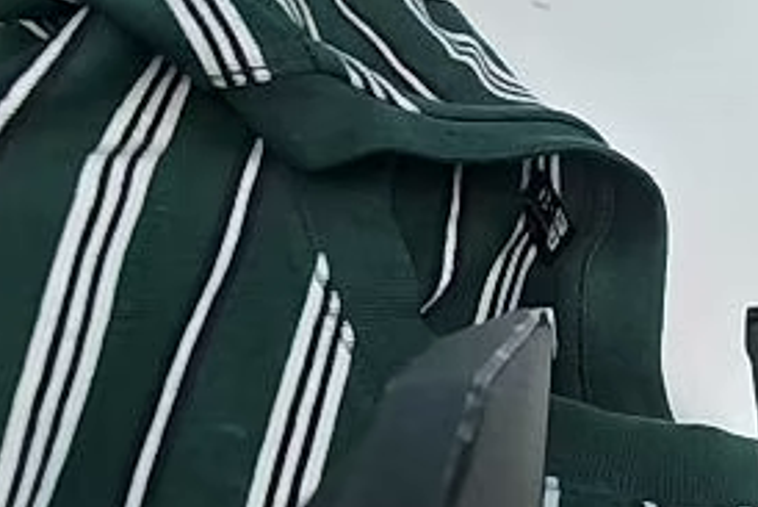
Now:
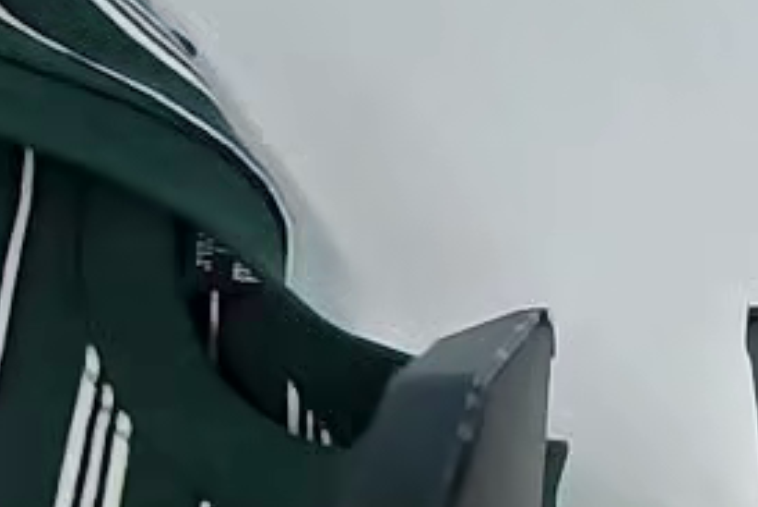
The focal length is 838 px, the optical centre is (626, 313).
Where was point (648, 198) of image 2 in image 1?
out of view
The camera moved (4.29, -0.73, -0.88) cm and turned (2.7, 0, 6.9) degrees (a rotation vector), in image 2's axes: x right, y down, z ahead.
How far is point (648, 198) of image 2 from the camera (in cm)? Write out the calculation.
In image 1: out of view, so can't triangulate
Depth ≈ 23.5 cm
